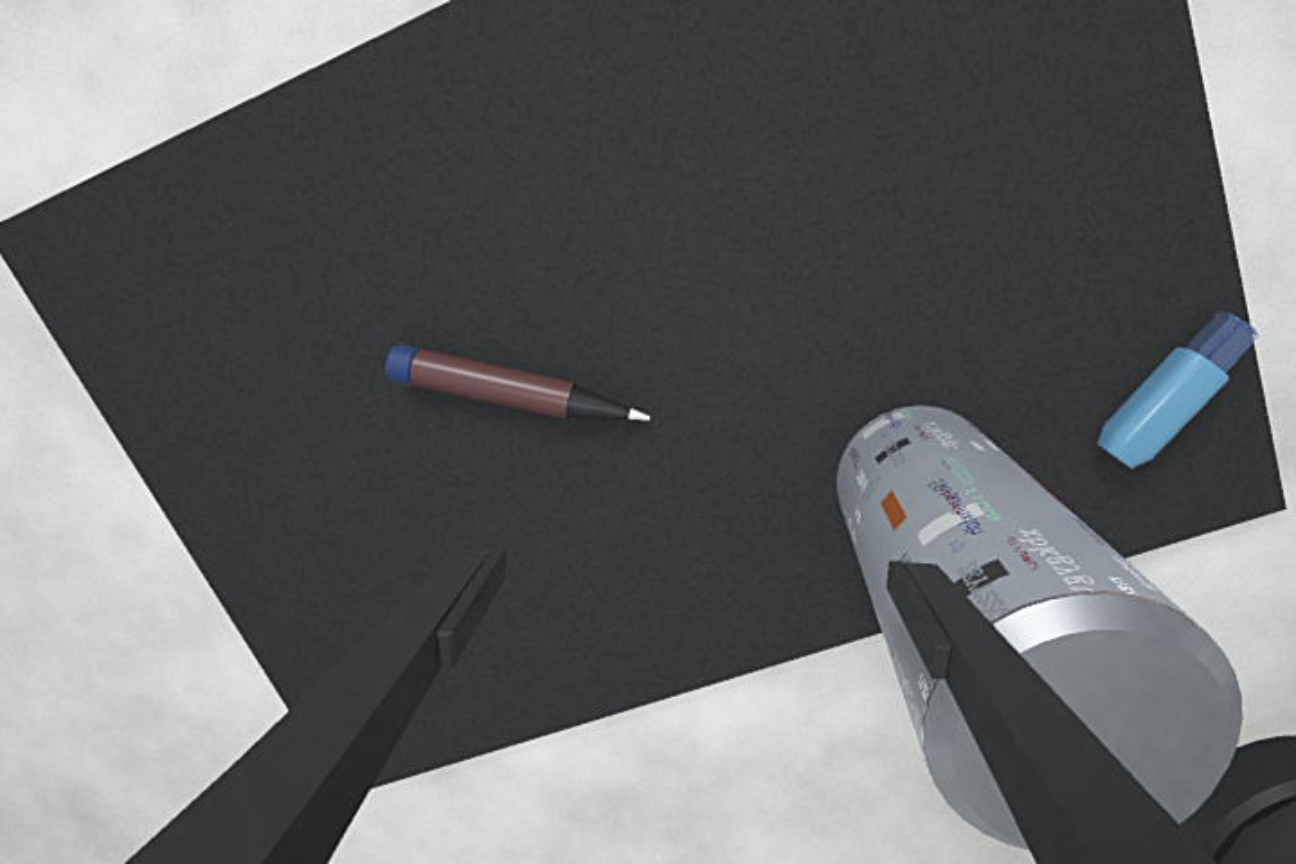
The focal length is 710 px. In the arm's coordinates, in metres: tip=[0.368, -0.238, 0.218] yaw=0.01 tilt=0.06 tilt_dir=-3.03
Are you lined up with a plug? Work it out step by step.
Plug: at (1176, 391)
Going straight down, the gripper lands at: (721, 403)
Offset right in the image: about 0.141 m
Offset up in the image: about 0.014 m
Image right, in the arm's axes = (cos(yaw), sin(yaw)) = (cos(0.01), sin(0.01)) = (1.000, 0.010)
Image up, in the arm's axes = (-sin(yaw), cos(yaw)) = (-0.010, 1.000)
Move = offset right * image right + offset up * image up = 0.141 * (1.000, 0.010) + 0.014 * (-0.010, 1.000) = (0.141, 0.015) m
Goal = tip + move = (0.368, -0.238) + (0.141, 0.015) = (0.509, -0.223) m
Distance to move = sqrt(0.141^2 + 0.015^2) = 0.142 m
Lined up (within 0.02 m)? 0.142 >= 0.02, so no
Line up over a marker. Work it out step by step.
Marker: at (501, 386)
Going straight down, the gripper lands at: (721, 403)
Offset right in the image: about -0.072 m
Offset up in the image: about 0.006 m
Image right, in the arm's axes = (cos(yaw), sin(yaw)) = (cos(0.01), sin(0.01)) = (1.000, 0.010)
Image up, in the arm's axes = (-sin(yaw), cos(yaw)) = (-0.010, 1.000)
Move = offset right * image right + offset up * image up = -0.072 * (1.000, 0.010) + 0.006 * (-0.010, 1.000) = (-0.072, 0.005) m
Goal = tip + move = (0.368, -0.238) + (-0.072, 0.005) = (0.296, -0.233) m
Distance to move = sqrt((-0.072)^2 + 0.005^2) = 0.072 m
Lined up before moving (within 0.02 m)? 0.072 >= 0.02, so no
